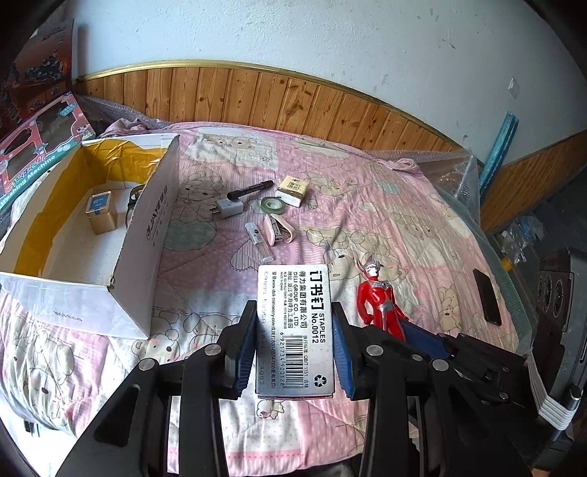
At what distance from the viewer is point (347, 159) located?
0.704 m

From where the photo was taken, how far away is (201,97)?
54.4 centimetres

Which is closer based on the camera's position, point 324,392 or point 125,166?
point 324,392

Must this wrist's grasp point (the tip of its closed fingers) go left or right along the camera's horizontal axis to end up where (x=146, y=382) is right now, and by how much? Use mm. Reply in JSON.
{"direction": "left", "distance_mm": 50}

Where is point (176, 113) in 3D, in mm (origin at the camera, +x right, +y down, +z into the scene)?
(-379, -440, 564)

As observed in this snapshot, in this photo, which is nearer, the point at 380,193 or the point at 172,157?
the point at 172,157

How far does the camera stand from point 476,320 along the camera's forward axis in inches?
14.88

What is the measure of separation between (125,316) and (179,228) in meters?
0.205

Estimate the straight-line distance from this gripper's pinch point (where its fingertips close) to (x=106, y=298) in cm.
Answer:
15.5

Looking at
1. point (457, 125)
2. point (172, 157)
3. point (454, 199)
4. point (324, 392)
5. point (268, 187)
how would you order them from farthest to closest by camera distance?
point (454, 199) > point (457, 125) > point (268, 187) > point (172, 157) > point (324, 392)

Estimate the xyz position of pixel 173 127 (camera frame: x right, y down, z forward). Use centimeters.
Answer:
(-38.7, -39.3, 57.8)

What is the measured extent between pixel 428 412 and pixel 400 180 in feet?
2.701

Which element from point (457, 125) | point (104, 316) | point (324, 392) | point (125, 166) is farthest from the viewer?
point (457, 125)

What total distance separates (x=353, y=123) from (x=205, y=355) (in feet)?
2.649

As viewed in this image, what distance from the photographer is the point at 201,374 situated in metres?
0.063

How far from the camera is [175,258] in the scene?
0.995ft

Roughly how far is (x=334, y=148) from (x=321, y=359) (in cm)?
75.9

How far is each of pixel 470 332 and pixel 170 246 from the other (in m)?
0.599

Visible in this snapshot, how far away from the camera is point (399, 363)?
0.226 feet

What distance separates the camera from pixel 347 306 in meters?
0.327

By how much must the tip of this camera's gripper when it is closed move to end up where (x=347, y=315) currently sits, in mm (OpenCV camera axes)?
(80, 63, 186)

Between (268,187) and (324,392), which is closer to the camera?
(324,392)

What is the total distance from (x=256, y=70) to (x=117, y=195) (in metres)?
0.515

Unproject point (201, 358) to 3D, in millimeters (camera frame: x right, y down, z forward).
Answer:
(-34, 40, 71)

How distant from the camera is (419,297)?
0.376 meters

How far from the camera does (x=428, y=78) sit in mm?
525

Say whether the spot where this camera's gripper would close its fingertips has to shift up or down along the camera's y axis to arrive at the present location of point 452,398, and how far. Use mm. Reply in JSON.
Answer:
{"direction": "down", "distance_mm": 16}
